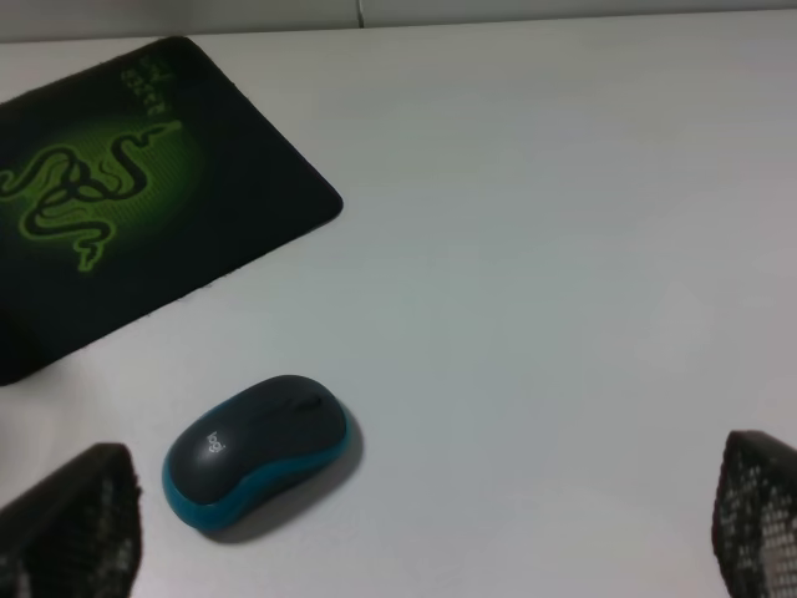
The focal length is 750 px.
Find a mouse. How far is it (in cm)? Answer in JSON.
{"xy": [280, 430], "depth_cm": 37.8}
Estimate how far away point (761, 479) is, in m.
0.106
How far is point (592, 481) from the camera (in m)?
0.384
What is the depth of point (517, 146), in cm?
54.6
